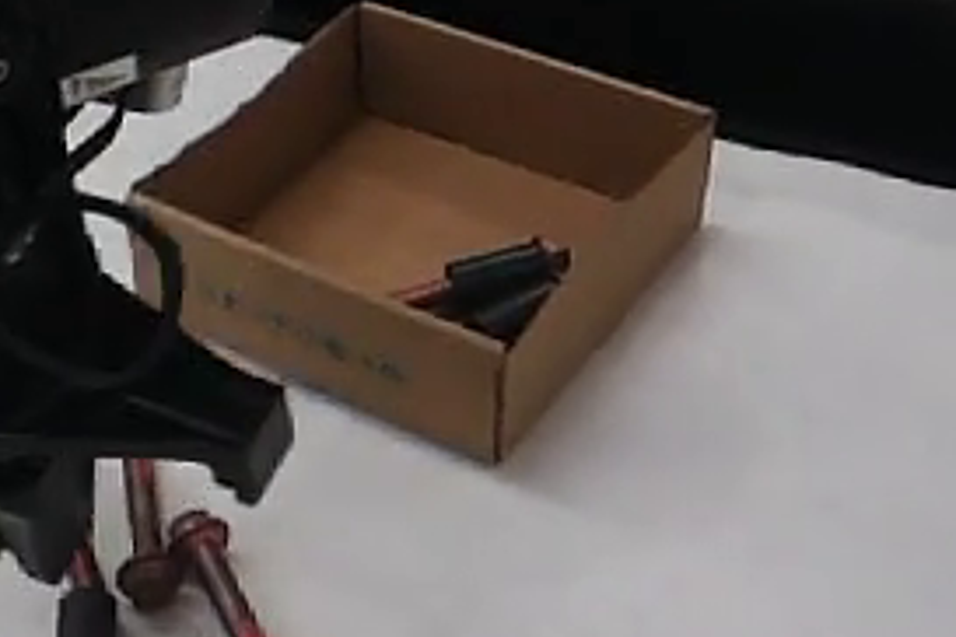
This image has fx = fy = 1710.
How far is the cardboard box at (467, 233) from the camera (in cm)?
60.1
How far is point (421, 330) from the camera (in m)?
0.522
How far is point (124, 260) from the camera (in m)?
0.635
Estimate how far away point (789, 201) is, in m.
0.629
